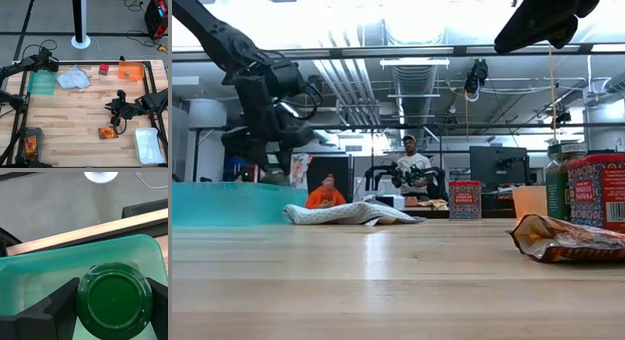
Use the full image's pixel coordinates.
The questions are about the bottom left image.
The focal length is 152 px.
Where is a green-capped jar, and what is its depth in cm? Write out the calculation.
Position in the image: (115, 297)
Opposite edges: (76, 300), (152, 300)
Apparent size = 152 − 76 = 76 px
Physical size ≈ 4.3 cm
Distance = focal length × physical size / apparent size = 152 × 4.3 / 76 = 8.6 cm
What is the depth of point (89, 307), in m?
0.083
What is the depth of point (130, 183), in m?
1.207
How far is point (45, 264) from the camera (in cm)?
19.9
